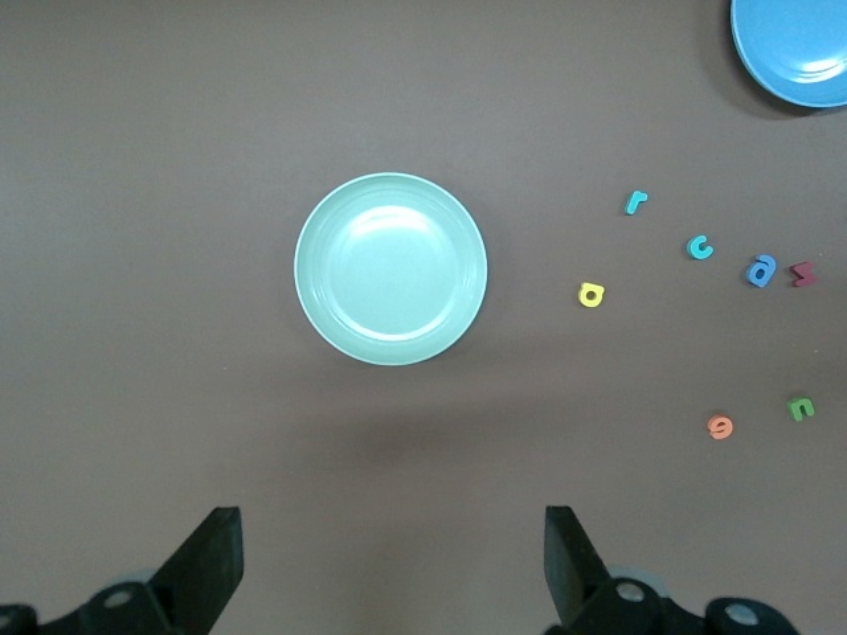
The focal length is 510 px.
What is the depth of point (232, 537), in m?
0.144
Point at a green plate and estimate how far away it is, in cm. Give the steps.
Location: (389, 258)
Endpoints: (295, 269), (486, 269)
Apparent size = 486 - 295 = 191 px
Real size ≈ 19.6 cm
Distance = focal length · real size / apparent size = 510 · 19.6 / 191 = 52.3 cm
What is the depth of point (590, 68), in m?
0.524
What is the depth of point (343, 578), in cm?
60.5
